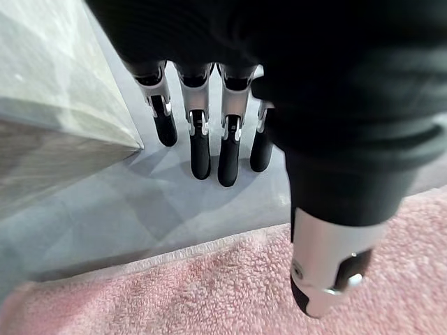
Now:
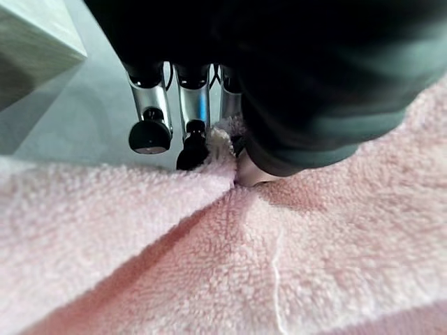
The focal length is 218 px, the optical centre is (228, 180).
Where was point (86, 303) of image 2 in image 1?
out of view
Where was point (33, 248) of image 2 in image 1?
out of view
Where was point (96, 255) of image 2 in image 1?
out of view
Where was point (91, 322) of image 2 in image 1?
out of view
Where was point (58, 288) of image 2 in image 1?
out of view
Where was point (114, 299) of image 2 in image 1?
out of view
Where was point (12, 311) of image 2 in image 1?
out of view
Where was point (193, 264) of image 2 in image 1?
out of view
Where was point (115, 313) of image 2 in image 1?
out of view
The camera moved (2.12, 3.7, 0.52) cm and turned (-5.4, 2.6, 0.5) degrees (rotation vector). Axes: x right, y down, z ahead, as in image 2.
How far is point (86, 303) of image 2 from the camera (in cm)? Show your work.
Same point in image 1: out of view, so can't triangulate
Depth ~ 9.0 cm
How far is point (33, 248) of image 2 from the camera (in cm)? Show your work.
Same point in image 1: out of view, so can't triangulate
Depth ~ 7.9 cm
